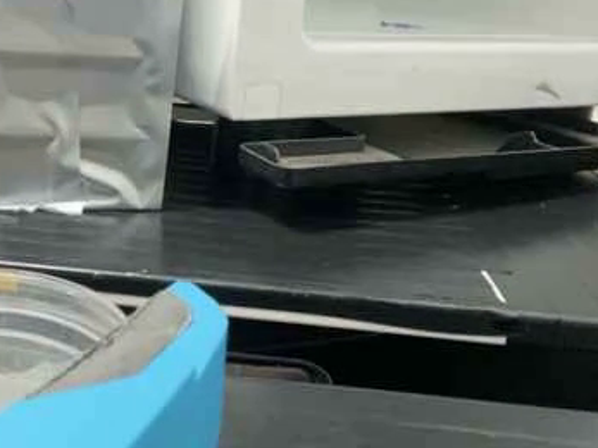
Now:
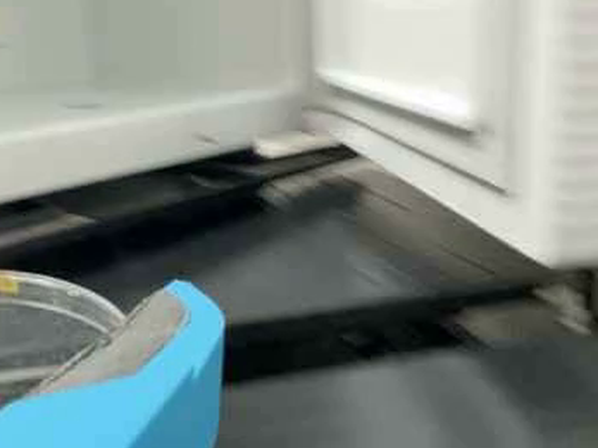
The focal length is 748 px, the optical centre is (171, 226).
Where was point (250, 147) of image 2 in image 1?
[587, 111]
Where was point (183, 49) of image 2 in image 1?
out of view
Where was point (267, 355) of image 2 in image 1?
out of view
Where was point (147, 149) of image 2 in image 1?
[479, 89]
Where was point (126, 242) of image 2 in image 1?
[433, 193]
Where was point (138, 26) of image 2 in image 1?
out of view
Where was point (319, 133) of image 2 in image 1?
out of view
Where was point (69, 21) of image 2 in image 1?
out of view
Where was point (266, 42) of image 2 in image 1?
out of view
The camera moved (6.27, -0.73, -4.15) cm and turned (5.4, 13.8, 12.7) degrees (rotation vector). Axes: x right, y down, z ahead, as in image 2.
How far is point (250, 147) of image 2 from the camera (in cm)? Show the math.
Match in image 1: (587, 111)
Lens distortion: too large to triangulate
Estimated depth ≈ 55.6 cm
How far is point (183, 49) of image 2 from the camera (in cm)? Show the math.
Match in image 1: out of view, so can't triangulate
Estimated depth ≈ 64.0 cm
